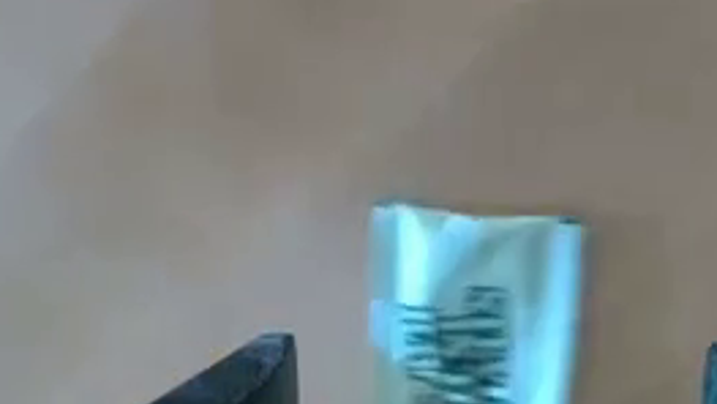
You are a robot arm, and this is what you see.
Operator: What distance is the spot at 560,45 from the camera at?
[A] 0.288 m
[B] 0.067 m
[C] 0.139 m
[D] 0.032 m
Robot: [C] 0.139 m
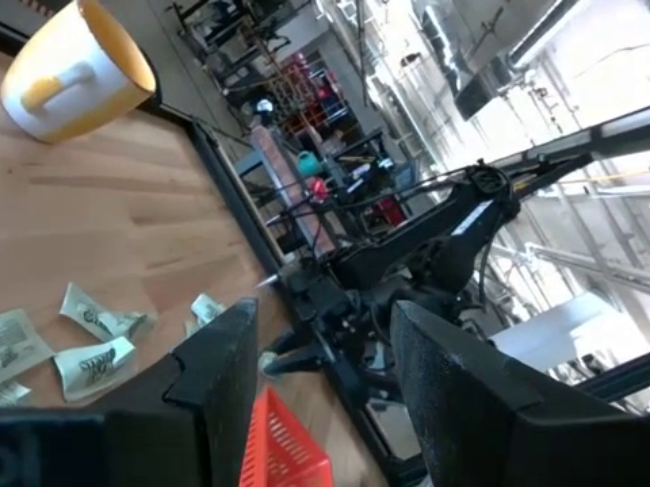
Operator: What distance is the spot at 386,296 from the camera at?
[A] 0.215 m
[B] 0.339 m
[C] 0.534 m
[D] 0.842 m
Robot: [C] 0.534 m
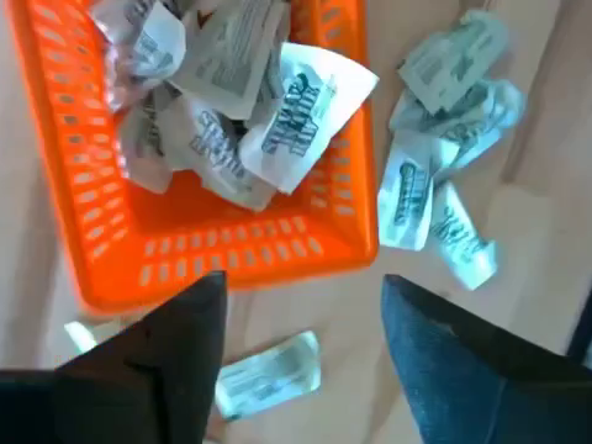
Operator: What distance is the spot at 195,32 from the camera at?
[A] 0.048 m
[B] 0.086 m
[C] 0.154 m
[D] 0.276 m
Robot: [C] 0.154 m
